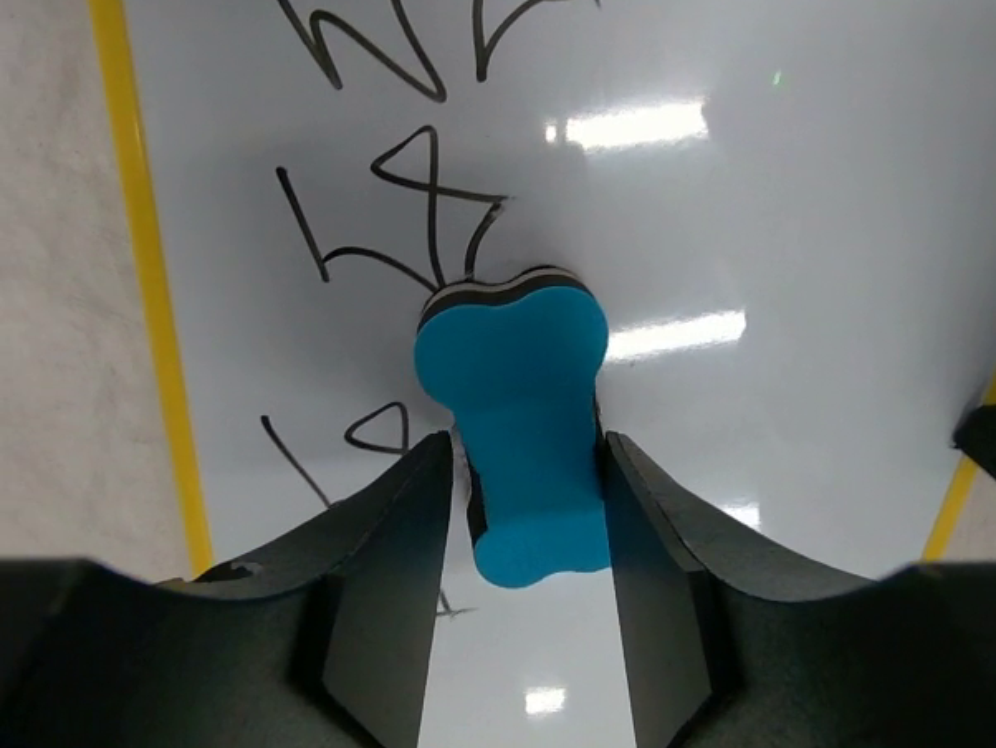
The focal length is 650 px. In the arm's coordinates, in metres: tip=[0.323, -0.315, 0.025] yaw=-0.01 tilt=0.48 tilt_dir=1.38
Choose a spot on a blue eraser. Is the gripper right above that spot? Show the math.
Blue eraser: pixel (508, 353)
Going straight down, the gripper lands at: (526, 447)
Offset right in the image ≈ -0.004 m
Offset up in the image ≈ 0.028 m
Image right, in the arm's axes = (cos(yaw), sin(yaw)) = (cos(-0.01), sin(-0.01)) = (1.000, -0.010)
Image up, in the arm's axes = (-sin(yaw), cos(yaw)) = (0.010, 1.000)
Move = offset right · image right + offset up · image up = -0.004 · (1.000, -0.010) + 0.028 · (0.010, 1.000) = (-0.004, 0.028) m
Goal = tip + move = (0.323, -0.315) + (-0.004, 0.028) = (0.319, -0.287) m
Distance to move = √((-0.004)² + 0.028²) = 0.028 m
Lined up (within 0.02 m)? 0.028 ≥ 0.02, so no
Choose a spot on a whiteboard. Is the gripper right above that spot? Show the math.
Whiteboard: pixel (791, 167)
Going straight down, the gripper lands at: (526, 447)
Offset right in the image ≈ 0.058 m
Offset up in the image ≈ 0.061 m
Image right, in the arm's axes = (cos(yaw), sin(yaw)) = (cos(-0.01), sin(-0.01)) = (1.000, -0.010)
Image up, in the arm's axes = (-sin(yaw), cos(yaw)) = (0.010, 1.000)
Move = offset right · image right + offset up · image up = 0.058 · (1.000, -0.010) + 0.061 · (0.010, 1.000) = (0.059, 0.060) m
Goal = tip + move = (0.323, -0.315) + (0.059, 0.060) = (0.382, -0.255) m
Distance to move = √(0.059² + 0.060²) = 0.084 m
Lined up (within 0.02 m)? 0.084 ≥ 0.02, so no
